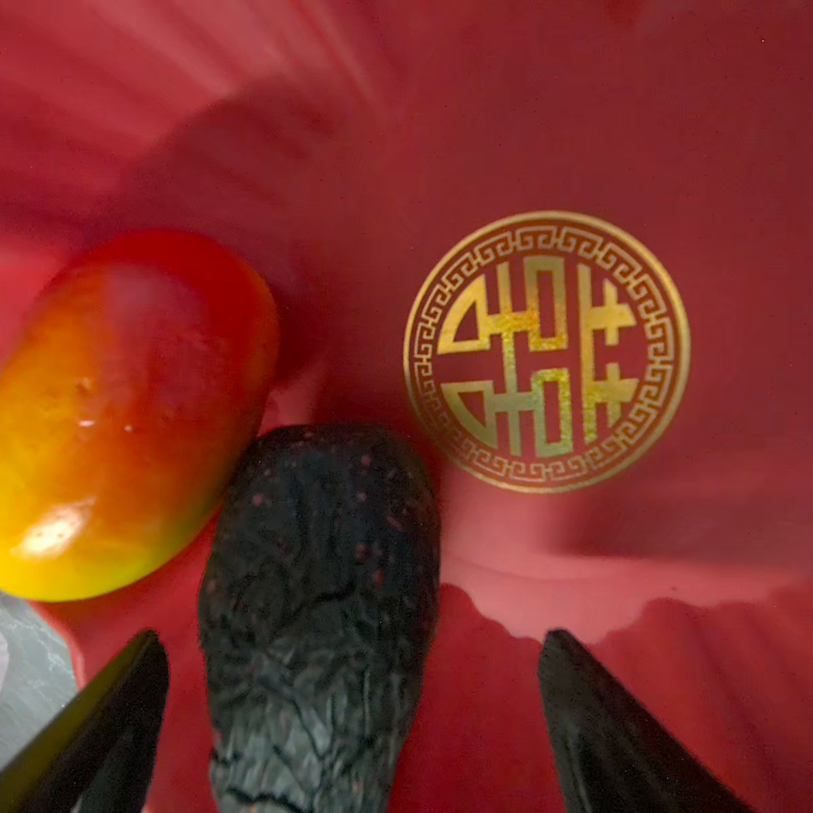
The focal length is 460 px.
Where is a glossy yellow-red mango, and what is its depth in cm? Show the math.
Pixel: (119, 416)
Edge pixels: (22, 596), (213, 241)
Apparent span = sqrt((213 - 22)^2 + (596 - 241)^2) = 403 px
Physical span: about 7.6 cm
Distance from the camera = focal length * physical span / apparent span = 460 * 7.6 / 403 = 8.7 cm
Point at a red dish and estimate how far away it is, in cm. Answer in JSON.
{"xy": [769, 549], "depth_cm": 9.5}
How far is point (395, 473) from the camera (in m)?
0.085
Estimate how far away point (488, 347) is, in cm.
10.7
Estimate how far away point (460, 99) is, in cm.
9.8
